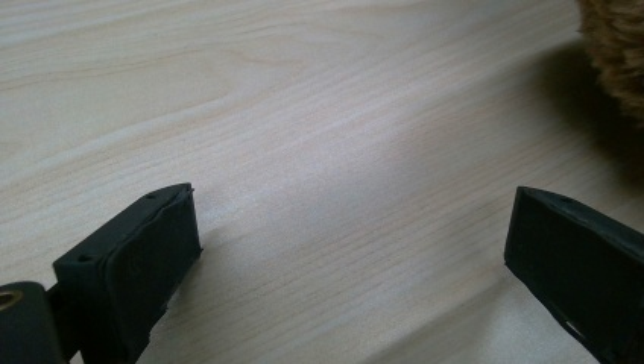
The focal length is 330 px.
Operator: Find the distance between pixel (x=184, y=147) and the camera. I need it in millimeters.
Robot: 116 mm
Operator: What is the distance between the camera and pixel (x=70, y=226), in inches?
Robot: 4.0 in
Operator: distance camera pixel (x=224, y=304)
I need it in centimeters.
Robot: 9.4 cm
